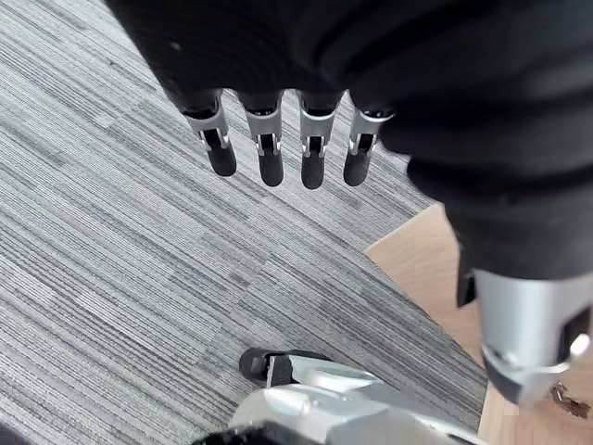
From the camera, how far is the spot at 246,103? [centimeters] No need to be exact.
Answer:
The spot at 246,103 appears at a camera distance of 11 cm.
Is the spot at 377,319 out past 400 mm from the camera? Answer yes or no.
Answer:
yes
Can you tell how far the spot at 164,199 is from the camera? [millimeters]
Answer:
The spot at 164,199 sits 602 mm from the camera.
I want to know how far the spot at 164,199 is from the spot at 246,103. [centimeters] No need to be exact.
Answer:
In the real scene, the spot at 164,199 and the spot at 246,103 are separated by 56 cm, point to point.
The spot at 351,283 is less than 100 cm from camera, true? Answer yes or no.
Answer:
yes
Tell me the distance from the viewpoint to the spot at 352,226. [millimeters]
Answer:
Looking through the camera, the spot at 352,226 is about 715 mm away.
